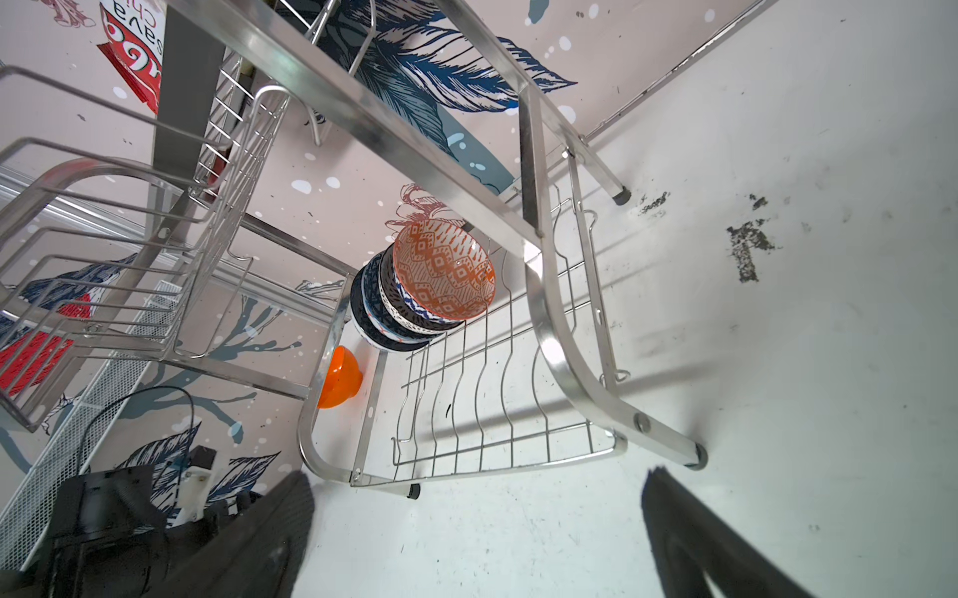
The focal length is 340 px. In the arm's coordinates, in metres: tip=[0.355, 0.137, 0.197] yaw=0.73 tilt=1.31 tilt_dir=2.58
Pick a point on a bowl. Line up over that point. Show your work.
Bowl: at (440, 260)
Where the gripper would land: (705, 547)
Gap right in the image: about -0.150 m
Gap up in the image: about 0.271 m
Image right, in the arm's axes = (cos(yaw), sin(yaw)) = (cos(0.73), sin(0.73)) = (0.745, 0.667)
Image up, in the arm's axes = (-sin(yaw), cos(yaw)) = (-0.667, 0.745)
Move = gap right * image right + gap up * image up = -0.150 * (0.745, 0.667) + 0.271 * (-0.667, 0.745) = (-0.293, 0.102) m
Goal = tip + move = (0.355, 0.137) + (-0.293, 0.102) = (0.062, 0.239) m
Distance to move = sqrt((-0.293)^2 + 0.102^2) = 0.310 m
Lined up before moving (within 0.02 m)? 0.310 >= 0.02, so no
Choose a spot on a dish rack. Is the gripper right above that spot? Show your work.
Dish rack: at (470, 387)
Where the gripper would land: (705, 547)
Gap right in the image: about -0.194 m
Gap up in the image: about 0.166 m
Image right, in the arm's axes = (cos(yaw), sin(yaw)) = (cos(0.73), sin(0.73)) = (0.745, 0.667)
Image up, in the arm's axes = (-sin(yaw), cos(yaw)) = (-0.667, 0.745)
Move = gap right * image right + gap up * image up = -0.194 * (0.745, 0.667) + 0.166 * (-0.667, 0.745) = (-0.255, -0.006) m
Goal = tip + move = (0.355, 0.137) + (-0.255, -0.006) = (0.100, 0.131) m
Distance to move = sqrt((-0.255)^2 + (-0.006)^2) = 0.255 m
Lined up (within 0.02 m)? 0.255 >= 0.02, so no
